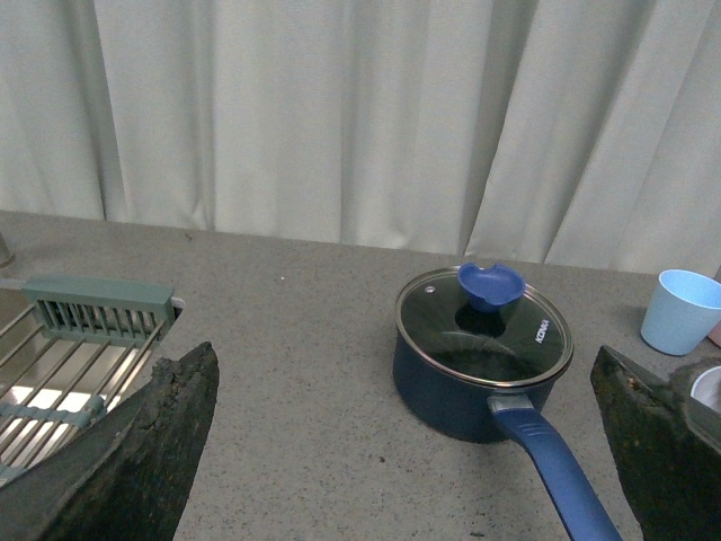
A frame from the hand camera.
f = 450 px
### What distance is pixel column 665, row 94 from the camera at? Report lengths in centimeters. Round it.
The camera is 54 centimeters from pixel column 665, row 94.

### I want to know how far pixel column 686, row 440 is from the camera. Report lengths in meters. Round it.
Approximately 0.07 meters.

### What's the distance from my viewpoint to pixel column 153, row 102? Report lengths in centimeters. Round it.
Pixel column 153, row 102 sits about 62 centimeters away.

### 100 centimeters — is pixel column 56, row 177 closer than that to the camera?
yes

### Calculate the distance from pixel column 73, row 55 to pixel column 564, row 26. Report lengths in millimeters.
My estimate is 640 millimeters.

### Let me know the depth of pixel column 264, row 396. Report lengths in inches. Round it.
About 18 inches.

